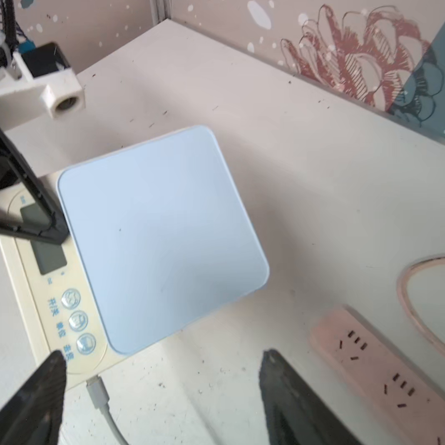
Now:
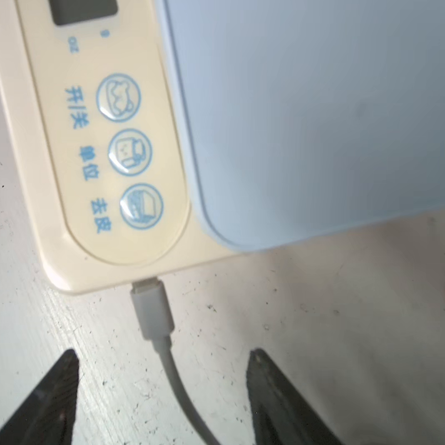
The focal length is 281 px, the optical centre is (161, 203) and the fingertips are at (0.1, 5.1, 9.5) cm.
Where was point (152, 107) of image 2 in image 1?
[86, 300]
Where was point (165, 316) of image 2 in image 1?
[103, 393]
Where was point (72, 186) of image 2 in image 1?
[54, 341]
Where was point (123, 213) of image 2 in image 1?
[78, 349]
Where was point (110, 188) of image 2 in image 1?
[71, 339]
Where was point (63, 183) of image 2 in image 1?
[50, 341]
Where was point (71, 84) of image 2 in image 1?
[50, 297]
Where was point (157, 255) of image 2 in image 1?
[95, 365]
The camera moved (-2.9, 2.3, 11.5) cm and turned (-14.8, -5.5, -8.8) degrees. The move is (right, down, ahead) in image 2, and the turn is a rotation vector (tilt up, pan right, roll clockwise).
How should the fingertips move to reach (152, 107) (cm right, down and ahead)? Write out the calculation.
Same point in image 1: (86, 300)
Lens distortion: small, but non-square pixels can throw off triangulation
Depth by eye ≈ 8.7 cm
Right of the camera ≈ -0.3 cm
Down from the camera ≈ -2.8 cm
Offset = (right, down, depth) - fingertips = (-0.3, -2.8, 8.7) - (0.1, 5.1, 9.5) = (-0.4, -7.9, -0.8) cm
Would closing now pinch that exact spot? no
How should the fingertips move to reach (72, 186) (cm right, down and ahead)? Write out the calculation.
Same point in image 1: (54, 341)
Lens distortion: small, but non-square pixels can throw off triangulation
Depth by eye ≈ 8.5 cm
Right of the camera = (x - centre x) * depth / focal length = (72 - 161) * 8.5 / 281 = -2.7 cm
Down from the camera = (y - centre y) * depth / focal length = (186 - 203) * 8.5 / 281 = -0.5 cm
Offset = (right, down, depth) - fingertips = (-2.7, -0.5, 8.5) - (0.1, 5.1, 9.5) = (-2.8, -5.6, -1.0) cm
Would closing now pinch that exact spot? no
